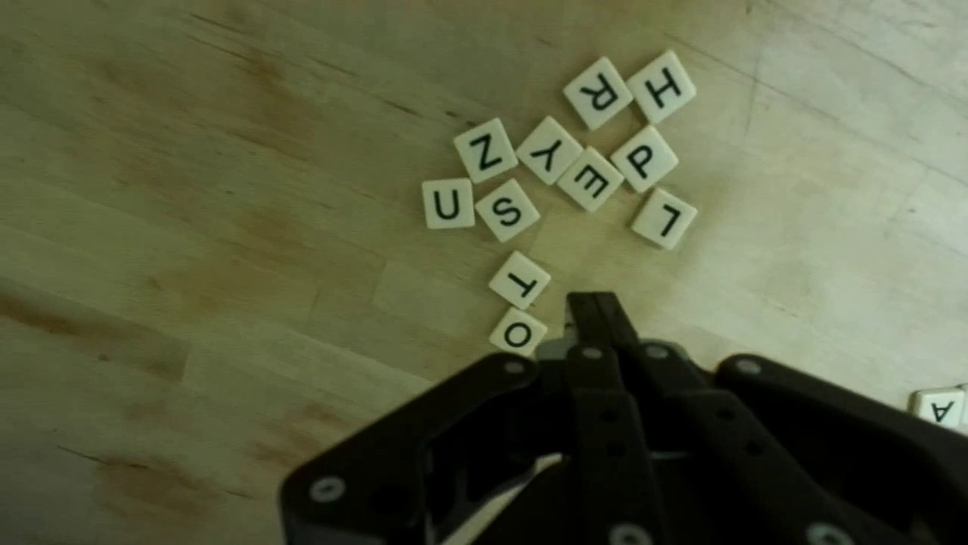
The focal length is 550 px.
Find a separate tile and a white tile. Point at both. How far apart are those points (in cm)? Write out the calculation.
Separate tile: pixel (646, 160), depth ≈ 20.7 cm
White tile: pixel (596, 91), depth ≈ 19.8 cm
Offset in the image plane ≈ 3.0 cm
Depth offset = 20.7 - 19.8 = 0.9 cm
Straight-line distance = √(offset in the image plane² + depth offset²) = √(3.0² + 0.9²) = 3.1 cm
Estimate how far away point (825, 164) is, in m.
0.211
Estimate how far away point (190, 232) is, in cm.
22.1
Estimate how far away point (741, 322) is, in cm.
23.5
